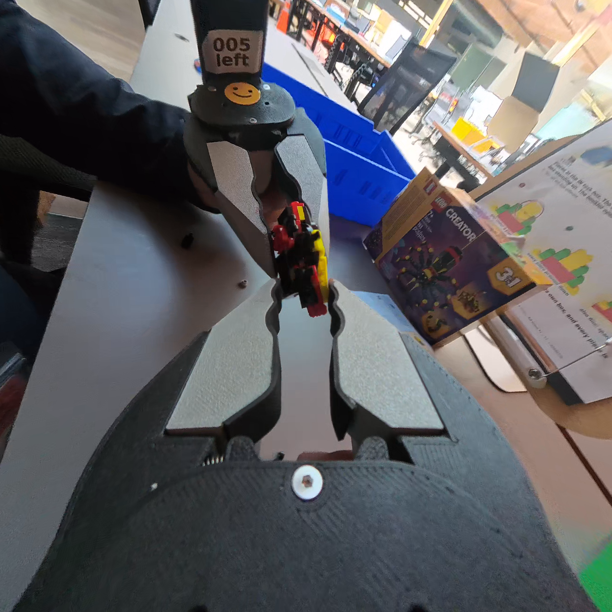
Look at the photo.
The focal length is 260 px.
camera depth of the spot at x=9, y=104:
22.9cm.
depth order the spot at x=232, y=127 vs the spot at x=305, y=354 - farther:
The spot at x=305, y=354.
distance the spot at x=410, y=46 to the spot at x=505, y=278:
180.2cm.
